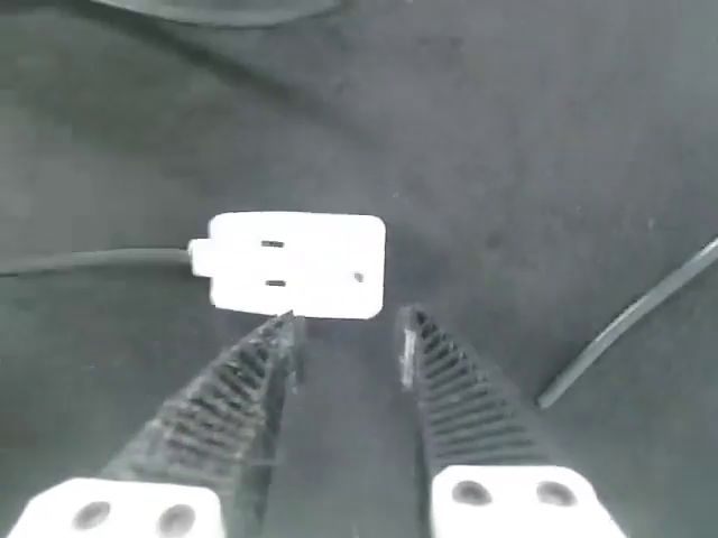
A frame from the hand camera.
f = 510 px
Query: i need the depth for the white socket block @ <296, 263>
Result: It's about 14.8 cm away.
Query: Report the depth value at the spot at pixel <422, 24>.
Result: Around 15.9 cm.
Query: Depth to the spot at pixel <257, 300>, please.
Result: Approximately 15.3 cm.
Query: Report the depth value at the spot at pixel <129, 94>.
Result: Roughly 15.8 cm.
